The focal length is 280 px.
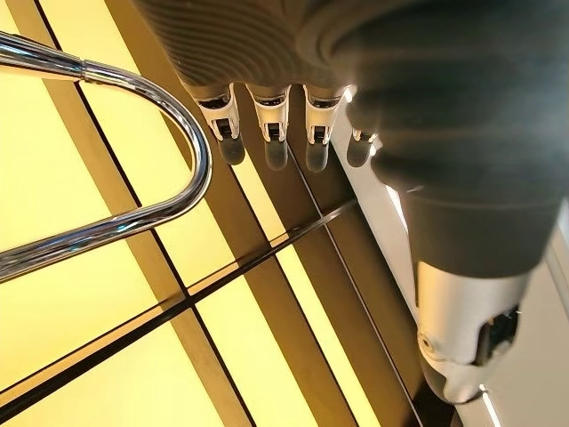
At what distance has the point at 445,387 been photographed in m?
0.087

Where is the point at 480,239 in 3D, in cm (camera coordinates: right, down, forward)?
(3.8, 0.2, 5.6)

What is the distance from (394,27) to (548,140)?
0.032 metres

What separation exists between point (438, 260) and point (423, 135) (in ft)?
0.092

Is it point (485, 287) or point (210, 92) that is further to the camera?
point (210, 92)

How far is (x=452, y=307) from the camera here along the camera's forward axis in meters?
0.068

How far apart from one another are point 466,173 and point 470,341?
0.047 meters

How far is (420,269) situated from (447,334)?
2.1cm

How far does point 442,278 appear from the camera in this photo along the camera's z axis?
0.212 feet

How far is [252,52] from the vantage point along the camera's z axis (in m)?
0.063

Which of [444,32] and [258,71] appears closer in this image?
[444,32]

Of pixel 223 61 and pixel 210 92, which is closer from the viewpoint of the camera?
pixel 223 61

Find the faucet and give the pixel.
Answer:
[201,164]

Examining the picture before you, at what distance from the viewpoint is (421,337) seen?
8.9 cm

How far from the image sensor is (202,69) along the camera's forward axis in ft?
0.241

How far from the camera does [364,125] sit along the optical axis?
0.059 metres

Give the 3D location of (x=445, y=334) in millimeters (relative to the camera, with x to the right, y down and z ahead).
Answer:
(42, 28, 75)

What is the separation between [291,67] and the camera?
63 millimetres
